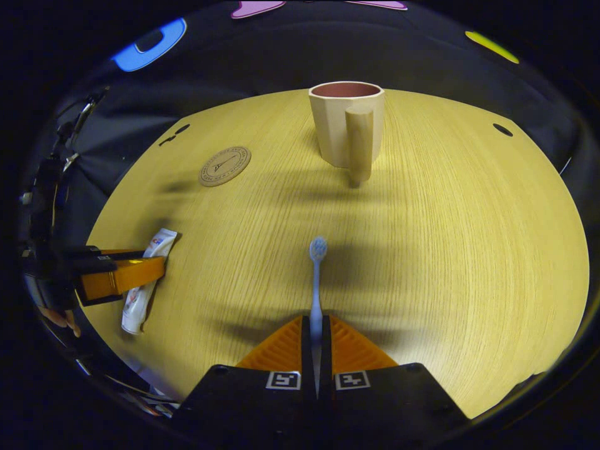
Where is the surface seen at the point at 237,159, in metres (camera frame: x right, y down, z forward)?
(-0.106, -0.124, 0.311)

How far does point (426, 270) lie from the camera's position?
16.1 cm

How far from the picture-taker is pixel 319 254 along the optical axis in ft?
0.60

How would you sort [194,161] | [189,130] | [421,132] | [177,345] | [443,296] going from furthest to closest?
1. [189,130]
2. [194,161]
3. [421,132]
4. [177,345]
5. [443,296]

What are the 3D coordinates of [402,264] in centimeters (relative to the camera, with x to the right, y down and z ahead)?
(9.7, 4.2, 17.1)

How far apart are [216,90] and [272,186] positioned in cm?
52.8

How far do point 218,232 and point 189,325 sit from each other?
135 millimetres

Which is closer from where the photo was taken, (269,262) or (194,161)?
(269,262)

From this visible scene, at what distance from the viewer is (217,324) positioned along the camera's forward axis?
0.18 metres

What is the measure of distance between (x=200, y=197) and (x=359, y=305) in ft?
0.89

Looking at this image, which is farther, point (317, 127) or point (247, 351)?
point (317, 127)

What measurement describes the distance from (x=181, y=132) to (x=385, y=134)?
1.869ft

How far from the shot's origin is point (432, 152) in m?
0.24

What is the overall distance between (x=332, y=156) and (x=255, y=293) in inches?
7.93

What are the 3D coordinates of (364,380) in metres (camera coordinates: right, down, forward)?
(0.024, 0.070, 0.053)

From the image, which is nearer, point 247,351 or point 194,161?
point 247,351

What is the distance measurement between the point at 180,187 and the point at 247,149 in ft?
0.46

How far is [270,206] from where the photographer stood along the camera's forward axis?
24.2 centimetres

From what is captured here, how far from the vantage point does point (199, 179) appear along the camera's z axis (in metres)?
0.31

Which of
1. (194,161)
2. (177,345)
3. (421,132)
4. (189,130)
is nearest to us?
(177,345)

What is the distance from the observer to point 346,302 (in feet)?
0.54

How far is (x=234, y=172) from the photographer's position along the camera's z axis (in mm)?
293

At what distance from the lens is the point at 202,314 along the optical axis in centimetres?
18.4
